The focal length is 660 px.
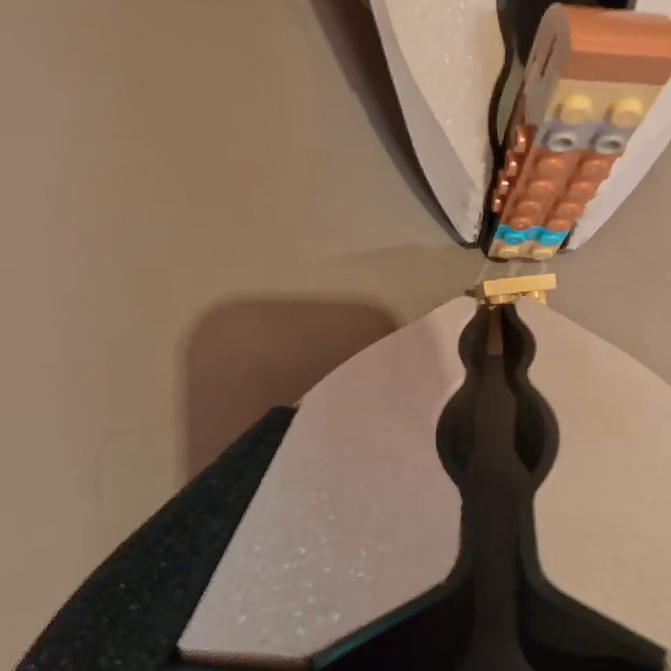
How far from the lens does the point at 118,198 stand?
0.549 ft

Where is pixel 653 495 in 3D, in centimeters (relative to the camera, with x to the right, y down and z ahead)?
(4.0, 2.0, 7.4)

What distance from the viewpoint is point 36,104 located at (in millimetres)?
175

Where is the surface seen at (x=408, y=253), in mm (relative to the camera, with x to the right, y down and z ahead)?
(19, -19, 157)

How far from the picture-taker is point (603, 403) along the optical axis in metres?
0.090

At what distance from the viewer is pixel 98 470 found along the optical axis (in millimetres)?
152

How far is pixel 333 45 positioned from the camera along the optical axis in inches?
6.81

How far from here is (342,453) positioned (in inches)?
3.52

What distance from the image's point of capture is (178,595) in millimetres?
74

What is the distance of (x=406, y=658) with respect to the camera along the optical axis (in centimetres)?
6.9

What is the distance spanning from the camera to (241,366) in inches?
6.08
